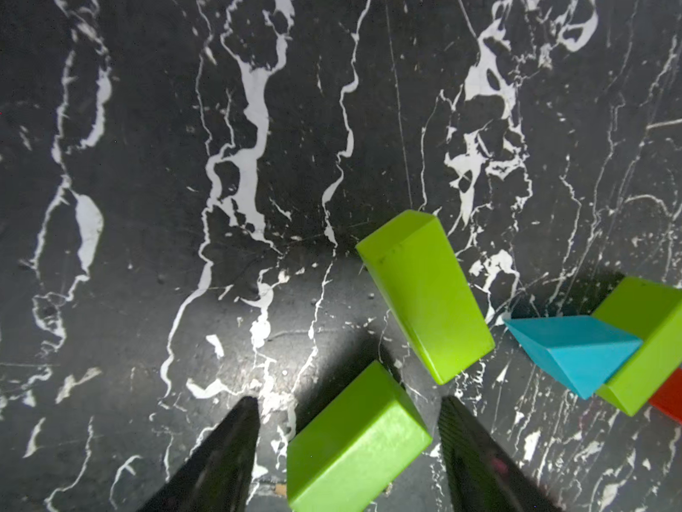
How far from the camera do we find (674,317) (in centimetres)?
13.1

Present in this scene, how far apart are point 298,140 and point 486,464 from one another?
11.5 centimetres

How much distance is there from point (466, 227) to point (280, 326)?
98mm

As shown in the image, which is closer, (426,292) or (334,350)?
(426,292)

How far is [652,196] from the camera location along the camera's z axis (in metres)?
0.150

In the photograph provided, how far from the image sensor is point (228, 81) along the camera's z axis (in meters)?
0.108

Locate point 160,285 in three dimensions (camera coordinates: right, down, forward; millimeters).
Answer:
(-73, 11, 119)

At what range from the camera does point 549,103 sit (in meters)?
0.130

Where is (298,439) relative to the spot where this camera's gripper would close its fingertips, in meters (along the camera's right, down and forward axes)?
(-0.023, 0.031, 0.040)

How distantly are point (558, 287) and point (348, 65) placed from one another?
0.149 meters

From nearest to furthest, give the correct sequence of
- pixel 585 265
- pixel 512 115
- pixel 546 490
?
pixel 512 115 → pixel 585 265 → pixel 546 490

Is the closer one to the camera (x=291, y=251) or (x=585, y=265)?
(x=291, y=251)

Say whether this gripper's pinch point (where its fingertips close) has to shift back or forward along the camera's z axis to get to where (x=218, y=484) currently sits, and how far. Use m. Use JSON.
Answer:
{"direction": "back", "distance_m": 0.031}

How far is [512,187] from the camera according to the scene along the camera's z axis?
13.5 centimetres

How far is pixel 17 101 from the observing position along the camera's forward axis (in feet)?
0.326

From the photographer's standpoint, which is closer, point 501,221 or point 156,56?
point 156,56

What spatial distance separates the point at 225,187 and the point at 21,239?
0.073 metres

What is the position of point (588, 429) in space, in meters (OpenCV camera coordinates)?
(0.158, 0.104, 0.178)

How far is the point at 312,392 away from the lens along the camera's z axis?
14.0 cm

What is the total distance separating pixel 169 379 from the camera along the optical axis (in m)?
0.127

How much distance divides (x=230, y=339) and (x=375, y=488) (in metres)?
0.085

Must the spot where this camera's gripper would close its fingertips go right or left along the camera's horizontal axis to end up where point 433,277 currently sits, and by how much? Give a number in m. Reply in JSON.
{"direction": "right", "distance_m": 0.031}

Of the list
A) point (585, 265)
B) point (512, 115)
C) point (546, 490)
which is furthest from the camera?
point (546, 490)

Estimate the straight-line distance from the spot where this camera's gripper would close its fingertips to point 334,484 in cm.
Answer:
4.2

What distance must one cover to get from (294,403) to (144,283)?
83 mm

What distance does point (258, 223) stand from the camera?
0.120 m

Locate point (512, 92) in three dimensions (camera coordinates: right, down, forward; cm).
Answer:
(7.8, -6.9, 12.6)
